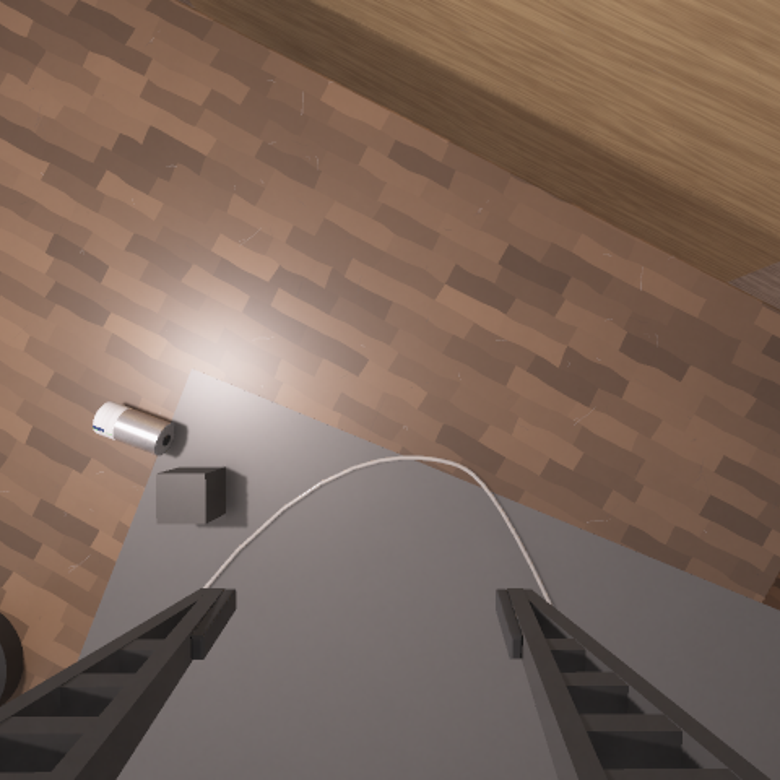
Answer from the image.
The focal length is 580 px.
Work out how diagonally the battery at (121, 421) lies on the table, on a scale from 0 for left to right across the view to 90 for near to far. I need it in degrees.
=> 20
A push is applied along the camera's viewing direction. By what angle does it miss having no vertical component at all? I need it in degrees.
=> 83
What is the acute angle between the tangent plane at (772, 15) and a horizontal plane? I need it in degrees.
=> 90
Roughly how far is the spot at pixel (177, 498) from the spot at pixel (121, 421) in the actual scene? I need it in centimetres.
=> 7
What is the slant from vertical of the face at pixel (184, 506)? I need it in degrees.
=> 90
